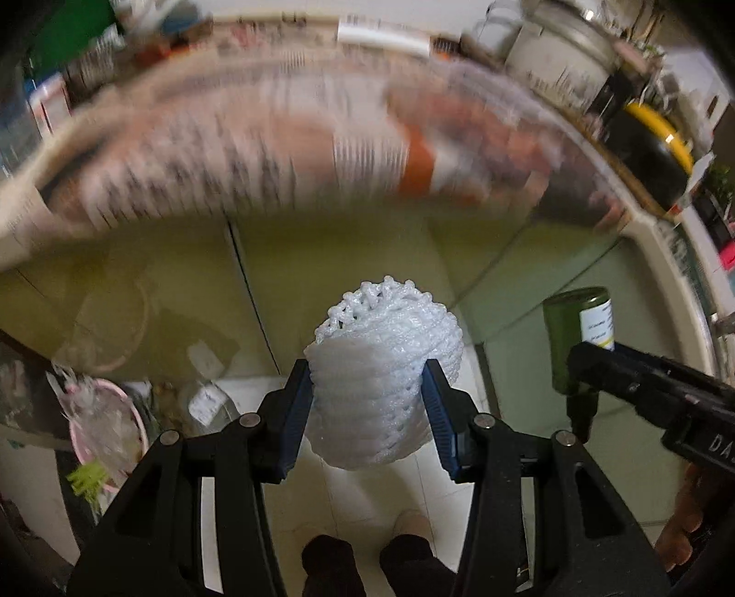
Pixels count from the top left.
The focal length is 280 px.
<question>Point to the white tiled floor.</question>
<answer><368, 496></answer>
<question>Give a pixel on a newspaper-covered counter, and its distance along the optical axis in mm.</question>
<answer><276, 151>, 149 millimetres</answer>
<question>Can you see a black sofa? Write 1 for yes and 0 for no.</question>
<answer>0</answer>
